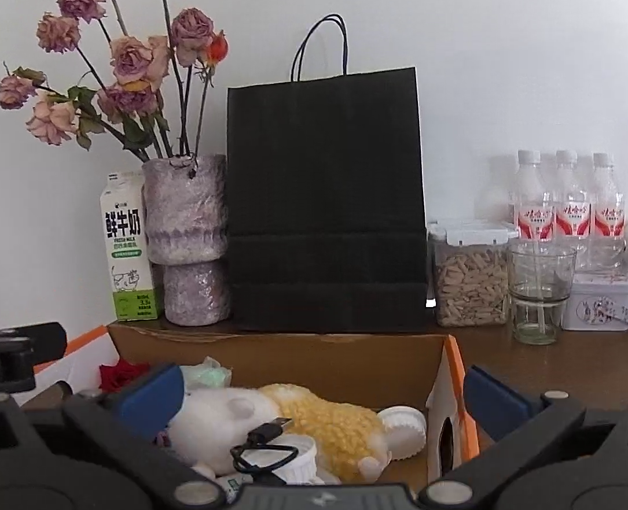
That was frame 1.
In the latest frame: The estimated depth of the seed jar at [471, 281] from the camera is 51.1 cm.
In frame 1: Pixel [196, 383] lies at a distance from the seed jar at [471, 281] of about 35.7 cm.
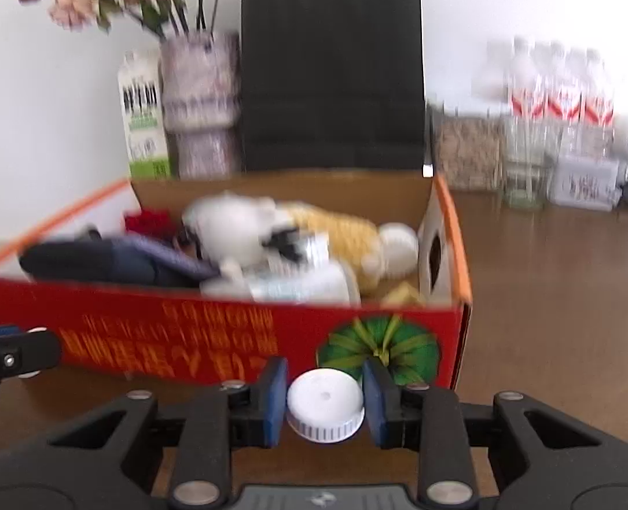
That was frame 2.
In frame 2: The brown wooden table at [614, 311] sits 28.0 cm from the camera.
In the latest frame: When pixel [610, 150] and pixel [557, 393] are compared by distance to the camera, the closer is pixel [557, 393].
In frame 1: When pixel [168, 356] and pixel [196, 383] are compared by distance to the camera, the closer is pixel [196, 383].
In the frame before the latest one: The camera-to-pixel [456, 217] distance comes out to 60.8 cm.
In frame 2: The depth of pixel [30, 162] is 83.6 cm.
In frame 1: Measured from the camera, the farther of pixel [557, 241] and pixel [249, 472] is pixel [557, 241].
